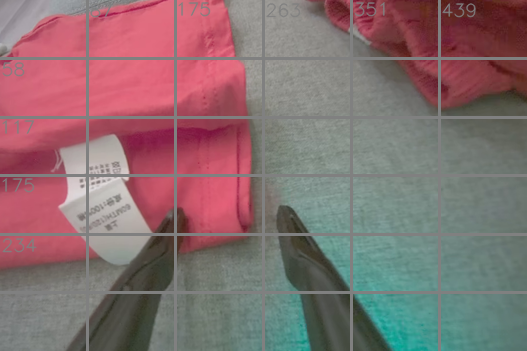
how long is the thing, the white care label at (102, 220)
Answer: 56 mm
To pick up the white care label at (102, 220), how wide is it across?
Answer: 25 mm
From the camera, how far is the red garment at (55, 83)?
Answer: 171 mm
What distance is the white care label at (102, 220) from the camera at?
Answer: 92 mm
